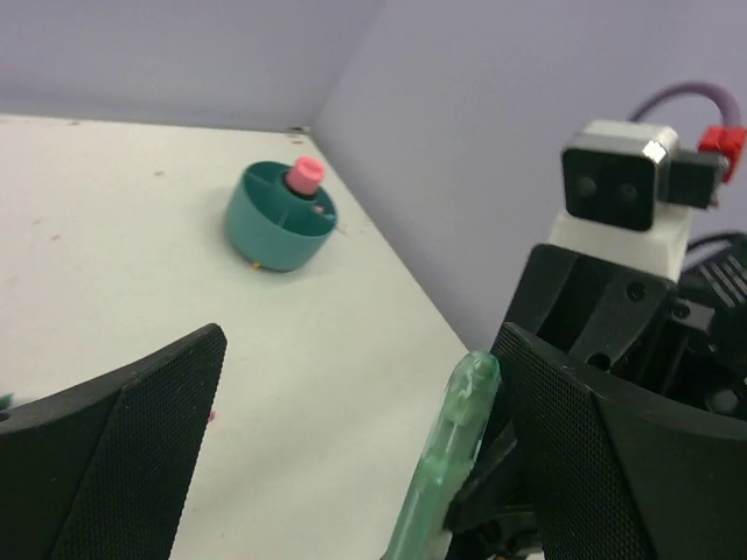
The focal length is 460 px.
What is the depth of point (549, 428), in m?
0.11
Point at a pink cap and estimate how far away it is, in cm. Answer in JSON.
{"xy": [305, 177], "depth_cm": 60.1}
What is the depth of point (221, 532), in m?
0.42
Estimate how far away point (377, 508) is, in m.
0.53
